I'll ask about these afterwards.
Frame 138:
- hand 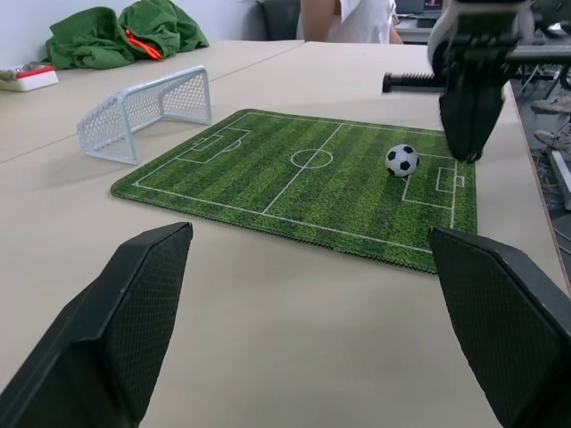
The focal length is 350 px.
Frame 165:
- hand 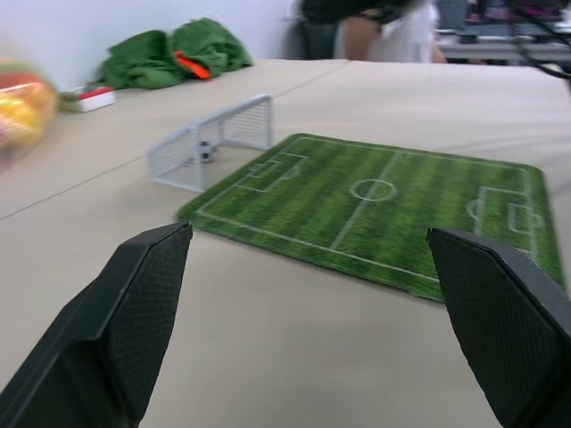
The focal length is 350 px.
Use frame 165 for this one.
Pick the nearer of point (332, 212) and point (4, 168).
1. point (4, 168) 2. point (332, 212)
2. point (332, 212)
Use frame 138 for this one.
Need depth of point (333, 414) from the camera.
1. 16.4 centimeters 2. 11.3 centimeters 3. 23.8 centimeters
2. 11.3 centimeters
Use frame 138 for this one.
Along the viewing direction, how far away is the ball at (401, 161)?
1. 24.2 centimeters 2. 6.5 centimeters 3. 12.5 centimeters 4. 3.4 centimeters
1. 24.2 centimeters
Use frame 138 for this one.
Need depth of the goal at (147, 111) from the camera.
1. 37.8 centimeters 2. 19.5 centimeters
1. 37.8 centimeters
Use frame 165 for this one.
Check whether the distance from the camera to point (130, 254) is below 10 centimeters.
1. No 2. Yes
2. Yes
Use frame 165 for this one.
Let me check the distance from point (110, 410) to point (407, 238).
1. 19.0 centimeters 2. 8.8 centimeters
1. 19.0 centimeters
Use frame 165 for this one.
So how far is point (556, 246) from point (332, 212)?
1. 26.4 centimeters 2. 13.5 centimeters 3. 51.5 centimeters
2. 13.5 centimeters
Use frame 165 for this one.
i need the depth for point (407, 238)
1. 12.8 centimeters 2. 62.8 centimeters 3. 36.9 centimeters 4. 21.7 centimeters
4. 21.7 centimeters
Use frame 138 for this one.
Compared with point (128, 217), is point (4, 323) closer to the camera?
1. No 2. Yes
2. Yes
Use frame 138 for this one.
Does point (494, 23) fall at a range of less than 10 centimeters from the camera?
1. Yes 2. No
2. No
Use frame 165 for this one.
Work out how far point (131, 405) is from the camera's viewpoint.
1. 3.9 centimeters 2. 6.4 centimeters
2. 6.4 centimeters
